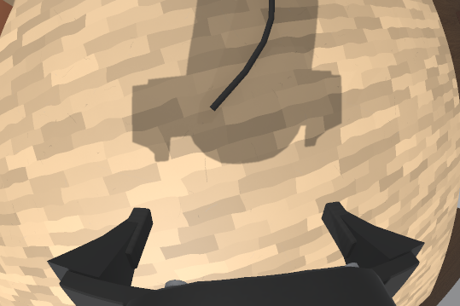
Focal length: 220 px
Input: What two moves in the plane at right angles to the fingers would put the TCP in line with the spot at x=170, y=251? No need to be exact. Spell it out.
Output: Four centimetres to the left, five centimetres down
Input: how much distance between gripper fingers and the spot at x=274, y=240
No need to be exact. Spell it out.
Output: Six centimetres
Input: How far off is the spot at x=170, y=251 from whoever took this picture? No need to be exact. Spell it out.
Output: Twelve centimetres
